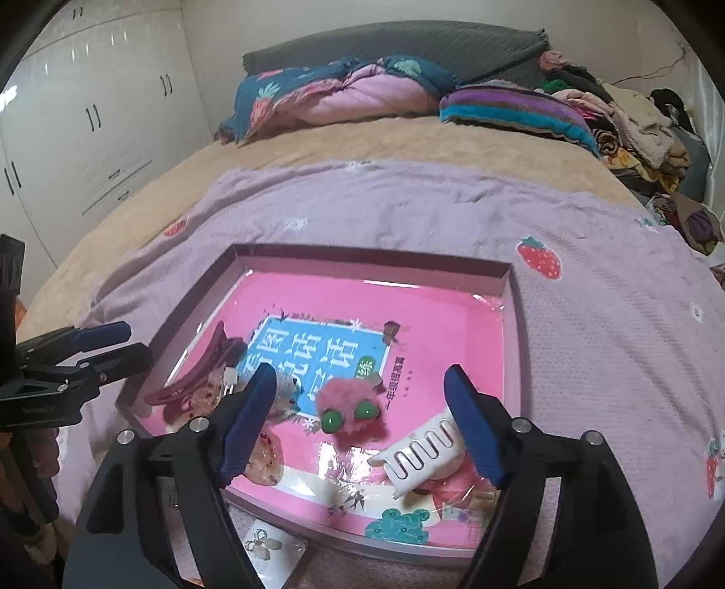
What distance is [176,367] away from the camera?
0.23 metres

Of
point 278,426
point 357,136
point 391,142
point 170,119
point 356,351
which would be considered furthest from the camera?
point 170,119

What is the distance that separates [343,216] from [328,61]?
1.81 m

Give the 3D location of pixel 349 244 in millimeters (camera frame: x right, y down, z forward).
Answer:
(-12, -61, 315)

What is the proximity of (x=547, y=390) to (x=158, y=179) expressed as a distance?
1.54 metres

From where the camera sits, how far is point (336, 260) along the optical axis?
0.28m

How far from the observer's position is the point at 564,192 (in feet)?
1.26

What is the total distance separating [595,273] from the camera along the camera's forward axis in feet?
0.76

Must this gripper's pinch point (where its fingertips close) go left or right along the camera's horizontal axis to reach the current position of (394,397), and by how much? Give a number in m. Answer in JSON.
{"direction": "right", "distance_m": 0.023}

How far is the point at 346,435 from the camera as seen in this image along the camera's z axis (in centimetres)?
17.2

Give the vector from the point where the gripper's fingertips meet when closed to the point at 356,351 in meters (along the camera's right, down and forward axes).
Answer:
(-0.004, 0.006, 0.088)

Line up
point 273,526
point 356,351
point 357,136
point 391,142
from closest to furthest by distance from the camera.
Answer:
1. point 273,526
2. point 356,351
3. point 391,142
4. point 357,136

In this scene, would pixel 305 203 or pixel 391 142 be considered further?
pixel 391 142

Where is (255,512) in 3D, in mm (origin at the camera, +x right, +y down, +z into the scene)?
(-58, 119, 112)

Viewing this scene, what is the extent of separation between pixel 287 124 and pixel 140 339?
111.6 centimetres

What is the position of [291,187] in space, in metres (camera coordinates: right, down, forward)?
(-0.123, -0.196, 0.459)

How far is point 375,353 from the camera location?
0.21 m

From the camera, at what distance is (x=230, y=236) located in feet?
1.20

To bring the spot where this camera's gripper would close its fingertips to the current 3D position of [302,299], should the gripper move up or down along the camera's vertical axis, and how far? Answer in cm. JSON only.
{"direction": "up", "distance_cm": 3.5}

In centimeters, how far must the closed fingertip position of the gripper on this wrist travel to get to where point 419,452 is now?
5.3

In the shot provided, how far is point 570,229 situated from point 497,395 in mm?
279

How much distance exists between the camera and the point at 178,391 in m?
0.19

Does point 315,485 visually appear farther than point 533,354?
No

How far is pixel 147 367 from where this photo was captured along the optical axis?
13.9 cm

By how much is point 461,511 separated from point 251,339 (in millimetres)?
221

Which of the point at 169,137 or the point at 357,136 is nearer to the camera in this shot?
the point at 357,136
